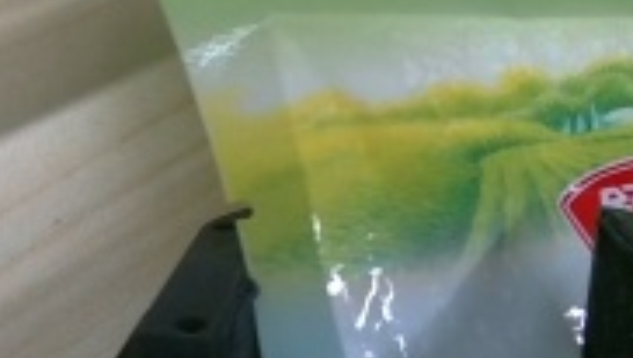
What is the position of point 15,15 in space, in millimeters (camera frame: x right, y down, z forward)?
(-45, -24, 121)

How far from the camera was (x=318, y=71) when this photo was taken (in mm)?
99

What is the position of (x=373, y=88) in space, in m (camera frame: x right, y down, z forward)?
(0.008, -0.012, 0.100)

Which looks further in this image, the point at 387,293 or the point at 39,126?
the point at 39,126

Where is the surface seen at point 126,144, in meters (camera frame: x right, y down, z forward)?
(-0.028, -0.005, 0.119)

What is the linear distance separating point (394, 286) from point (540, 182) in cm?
2.8

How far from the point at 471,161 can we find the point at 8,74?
0.226ft

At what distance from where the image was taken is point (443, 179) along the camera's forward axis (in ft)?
0.319

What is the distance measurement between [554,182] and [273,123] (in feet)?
0.129

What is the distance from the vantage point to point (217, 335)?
73 millimetres

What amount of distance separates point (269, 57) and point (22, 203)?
0.140 ft

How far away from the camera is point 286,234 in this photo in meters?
0.089

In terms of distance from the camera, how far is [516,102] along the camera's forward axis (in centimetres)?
10.5

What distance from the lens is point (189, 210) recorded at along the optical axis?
0.118 m

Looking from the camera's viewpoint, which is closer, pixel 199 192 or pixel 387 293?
pixel 387 293

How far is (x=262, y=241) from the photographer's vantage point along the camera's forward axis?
0.288 ft

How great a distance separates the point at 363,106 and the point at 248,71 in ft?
0.049

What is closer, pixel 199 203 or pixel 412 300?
pixel 412 300

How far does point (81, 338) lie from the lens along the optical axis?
0.353ft

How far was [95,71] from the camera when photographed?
121 mm
